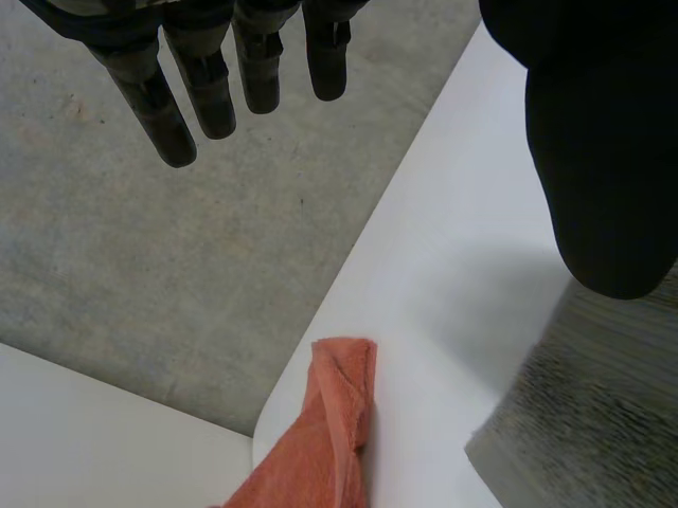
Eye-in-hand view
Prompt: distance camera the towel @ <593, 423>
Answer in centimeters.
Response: 17.5 centimeters.

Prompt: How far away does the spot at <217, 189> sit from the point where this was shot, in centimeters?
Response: 57.5 centimeters.

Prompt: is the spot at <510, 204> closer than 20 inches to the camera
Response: Yes.

